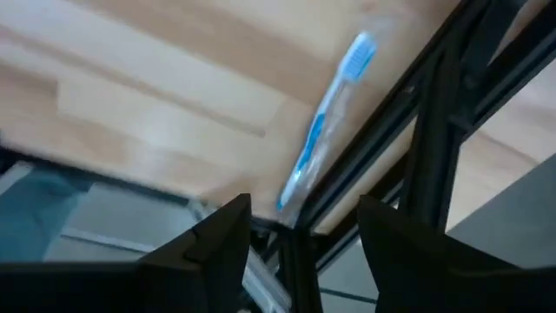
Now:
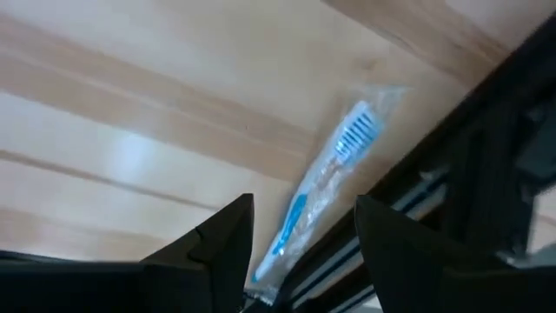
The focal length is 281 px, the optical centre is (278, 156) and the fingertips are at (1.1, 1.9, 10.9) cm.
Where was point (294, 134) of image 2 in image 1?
[316, 61]
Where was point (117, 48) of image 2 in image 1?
out of view
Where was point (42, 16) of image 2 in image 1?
out of view
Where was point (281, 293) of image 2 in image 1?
[300, 219]
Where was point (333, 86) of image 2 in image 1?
[343, 20]
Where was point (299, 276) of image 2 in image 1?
[315, 199]
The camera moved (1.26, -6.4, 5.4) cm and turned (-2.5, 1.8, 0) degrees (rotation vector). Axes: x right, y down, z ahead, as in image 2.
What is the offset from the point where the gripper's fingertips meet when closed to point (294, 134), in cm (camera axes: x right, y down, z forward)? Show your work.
Match in image 1: (316, 61)
Lens distortion: small
Corrected for the turn = (316, 61) rotated by (2.5, -1.8, 0) degrees = (308, 48)
Disparity in y = 48 - 134 = -86 px
Pixels from centre = 48 - 156 = -108 px
Depth = (focal length × move down - pixels from centre × move ahead) / disparity = (281 × (-6.4) - (-108) × 5.4) / (-86) = (-1798.4 - (-583.2)) / (-86) = -1215.2 / (-86) = 14.1 cm
Right of the camera = (x - centre x) × depth / focal length = (294 - 278) × 14.1 / 281 = 0.8 cm
Down from the camera = (y - centre y) × depth / focal length = (134 - 156) × 14.1 / 281 = -1.1 cm
From the fingertips = (right, down, depth) - fingertips = (0.8, -1.1, 14.1) - (1.1, 1.9, 10.9) = (-0.3, -3.0, 3.2) cm
Would the fingertips close on that exact spot? no
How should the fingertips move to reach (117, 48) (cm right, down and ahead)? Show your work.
Match in image 1: out of view, so can't triangulate
Estimated depth ≈ 10.7 cm
Right of the camera = (x - centre x) × depth / focal length = (117 - 278) × 10.7 / 281 = -6.1 cm
Down from the camera = (y - centre y) × depth / focal length = (48 - 156) × 10.7 / 281 = -4.1 cm
From the fingertips = (right, down, depth) - fingertips = (-6.1, -4.1, 10.7) - (1.1, 1.9, 10.9) = (-7.2, -6.0, -0.2) cm
Would the fingertips close on that exact spot? no
